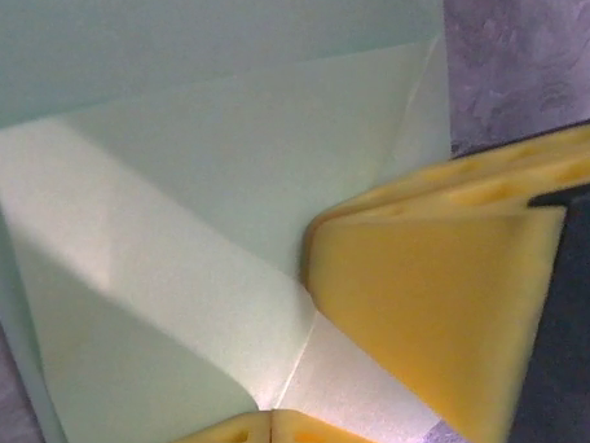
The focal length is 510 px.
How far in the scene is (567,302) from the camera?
6.3 cm

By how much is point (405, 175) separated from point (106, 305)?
67 millimetres

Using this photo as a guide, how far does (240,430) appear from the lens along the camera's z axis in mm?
79

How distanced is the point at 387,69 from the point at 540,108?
6.8 centimetres

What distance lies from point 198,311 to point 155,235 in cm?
1.5

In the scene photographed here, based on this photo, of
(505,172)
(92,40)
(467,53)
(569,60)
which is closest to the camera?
(92,40)

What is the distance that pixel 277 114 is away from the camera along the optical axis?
8.5cm

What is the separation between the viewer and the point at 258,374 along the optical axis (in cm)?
8.9

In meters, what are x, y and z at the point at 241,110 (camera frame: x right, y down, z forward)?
(-0.009, -0.017, 0.080)

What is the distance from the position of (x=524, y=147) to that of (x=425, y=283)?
0.145ft

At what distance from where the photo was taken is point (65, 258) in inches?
2.50

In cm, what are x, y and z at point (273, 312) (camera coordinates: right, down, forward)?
(-0.4, 1.6, 9.0)

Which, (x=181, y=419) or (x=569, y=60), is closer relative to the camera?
(x=181, y=419)

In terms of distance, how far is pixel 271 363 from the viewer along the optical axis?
0.299 ft

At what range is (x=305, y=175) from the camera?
0.299ft

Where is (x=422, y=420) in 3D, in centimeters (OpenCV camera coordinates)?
(3.2, 5.1, 12.9)

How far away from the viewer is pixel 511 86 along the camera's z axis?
13.6 centimetres

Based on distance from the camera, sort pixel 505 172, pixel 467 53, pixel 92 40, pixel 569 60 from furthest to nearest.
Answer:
pixel 569 60
pixel 467 53
pixel 505 172
pixel 92 40

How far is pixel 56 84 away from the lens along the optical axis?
6.1cm

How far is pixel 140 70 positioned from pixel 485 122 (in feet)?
0.300

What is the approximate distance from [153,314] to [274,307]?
0.079ft

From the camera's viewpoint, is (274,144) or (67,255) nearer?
(67,255)

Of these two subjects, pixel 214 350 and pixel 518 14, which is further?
pixel 518 14
